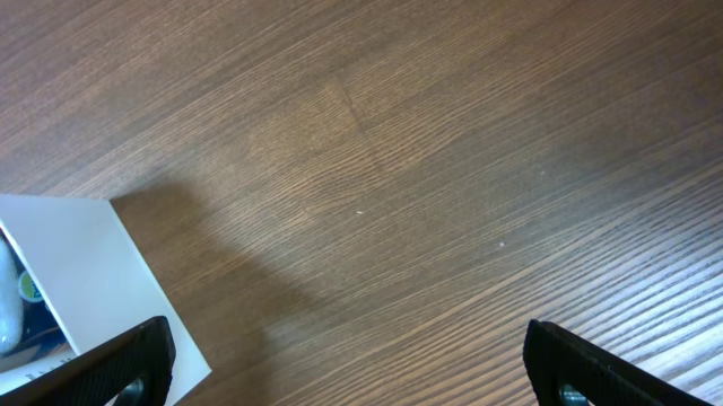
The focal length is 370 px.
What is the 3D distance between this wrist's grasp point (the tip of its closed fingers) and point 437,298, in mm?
225

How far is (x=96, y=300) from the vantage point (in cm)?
25.8

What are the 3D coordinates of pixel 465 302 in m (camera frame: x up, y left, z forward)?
(-0.084, -0.089, 0.303)

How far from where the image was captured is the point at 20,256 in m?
0.23

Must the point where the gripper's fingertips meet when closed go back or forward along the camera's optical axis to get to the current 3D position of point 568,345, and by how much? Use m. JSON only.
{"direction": "back", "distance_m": 0.017}

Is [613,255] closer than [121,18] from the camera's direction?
Yes

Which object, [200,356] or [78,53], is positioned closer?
[200,356]

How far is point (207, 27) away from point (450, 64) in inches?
8.76

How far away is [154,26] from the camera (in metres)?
0.34

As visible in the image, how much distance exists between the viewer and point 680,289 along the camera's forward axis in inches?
11.32

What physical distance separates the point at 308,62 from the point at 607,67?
251 millimetres

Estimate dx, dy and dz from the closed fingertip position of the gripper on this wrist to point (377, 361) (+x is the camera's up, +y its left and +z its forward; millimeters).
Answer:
(-100, -17, 213)

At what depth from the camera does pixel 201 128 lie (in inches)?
13.03

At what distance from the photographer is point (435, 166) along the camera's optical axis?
310 millimetres

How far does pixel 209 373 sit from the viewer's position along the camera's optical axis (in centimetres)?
32.1

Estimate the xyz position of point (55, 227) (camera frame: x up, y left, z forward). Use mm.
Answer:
(-19, 221, 265)

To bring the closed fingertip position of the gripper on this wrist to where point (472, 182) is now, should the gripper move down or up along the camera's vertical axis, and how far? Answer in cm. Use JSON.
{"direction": "up", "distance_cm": 5.1}

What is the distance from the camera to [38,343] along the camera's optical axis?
0.841 feet

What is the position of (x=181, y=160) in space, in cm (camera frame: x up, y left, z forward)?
(3.7, 16.1, 33.2)

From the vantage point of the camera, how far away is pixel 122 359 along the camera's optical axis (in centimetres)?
7.3

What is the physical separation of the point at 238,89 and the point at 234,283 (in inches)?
6.83

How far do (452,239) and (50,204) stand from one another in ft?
1.02

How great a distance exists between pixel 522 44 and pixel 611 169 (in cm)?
12.7

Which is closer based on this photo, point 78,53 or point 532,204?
point 532,204

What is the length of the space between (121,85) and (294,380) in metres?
0.31
